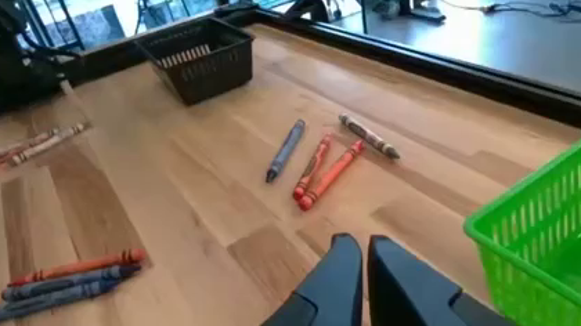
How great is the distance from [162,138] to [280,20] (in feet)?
1.068

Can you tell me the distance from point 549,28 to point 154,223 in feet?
9.934

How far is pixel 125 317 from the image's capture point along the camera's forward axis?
0.904 ft

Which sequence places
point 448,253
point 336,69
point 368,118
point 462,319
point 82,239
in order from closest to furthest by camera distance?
1. point 462,319
2. point 448,253
3. point 82,239
4. point 368,118
5. point 336,69

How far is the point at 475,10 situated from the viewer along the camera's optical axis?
319.8 cm

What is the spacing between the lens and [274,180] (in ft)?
1.203

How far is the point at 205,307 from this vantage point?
0.883 ft

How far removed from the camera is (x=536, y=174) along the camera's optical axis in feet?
0.713

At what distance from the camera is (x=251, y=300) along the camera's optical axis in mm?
265

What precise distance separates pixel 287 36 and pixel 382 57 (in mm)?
199

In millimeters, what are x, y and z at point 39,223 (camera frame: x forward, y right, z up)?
(384, -207, -50)

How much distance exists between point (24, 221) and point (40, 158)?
0.120 m

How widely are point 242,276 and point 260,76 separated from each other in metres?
0.331

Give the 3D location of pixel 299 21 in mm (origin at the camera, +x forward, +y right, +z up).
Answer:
(671, 15, 209)

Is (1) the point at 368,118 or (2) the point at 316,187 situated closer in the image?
(2) the point at 316,187

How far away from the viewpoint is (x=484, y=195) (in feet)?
0.977

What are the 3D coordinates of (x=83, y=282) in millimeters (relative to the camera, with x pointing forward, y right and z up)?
(303, -136, -79)

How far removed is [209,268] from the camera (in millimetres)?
296

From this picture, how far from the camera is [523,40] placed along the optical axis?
2.599m

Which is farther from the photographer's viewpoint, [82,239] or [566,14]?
[566,14]

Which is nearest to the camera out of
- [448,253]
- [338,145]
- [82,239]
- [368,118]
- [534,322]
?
[534,322]

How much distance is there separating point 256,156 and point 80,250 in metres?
0.156

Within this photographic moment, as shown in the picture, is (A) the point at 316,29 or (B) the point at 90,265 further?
(A) the point at 316,29
